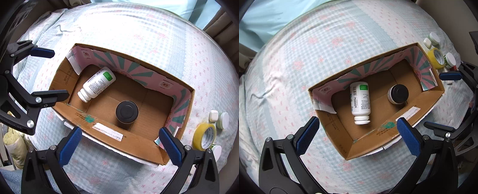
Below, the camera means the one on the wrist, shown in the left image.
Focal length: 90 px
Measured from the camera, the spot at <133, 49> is 26.3 centimetres away.
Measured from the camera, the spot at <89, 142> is 23.5 centimetres away.
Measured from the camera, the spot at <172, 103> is 22.5 centimetres away.
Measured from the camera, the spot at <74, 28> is 32.3 centimetres away.
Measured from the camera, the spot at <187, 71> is 23.6 centimetres away.
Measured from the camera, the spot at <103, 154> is 22.6 centimetres away.
